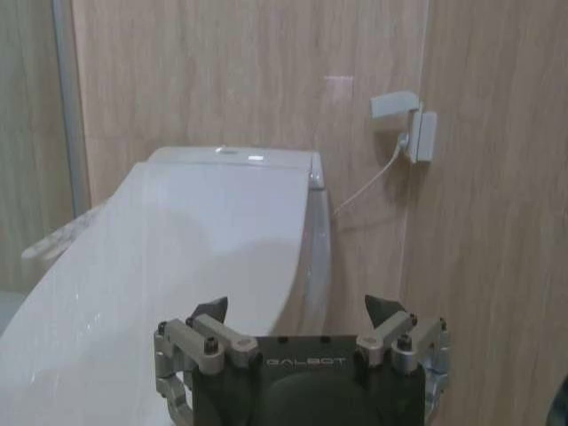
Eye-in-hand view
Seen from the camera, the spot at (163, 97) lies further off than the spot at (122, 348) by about 56.2 centimeters.
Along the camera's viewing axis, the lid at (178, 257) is 41.8 centimeters out.
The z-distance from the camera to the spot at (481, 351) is 43.6 centimeters.
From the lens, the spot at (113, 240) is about 45.0 centimeters away.
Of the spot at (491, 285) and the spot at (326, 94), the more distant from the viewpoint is the spot at (326, 94).
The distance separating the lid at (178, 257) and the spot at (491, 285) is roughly 46.7 centimeters.
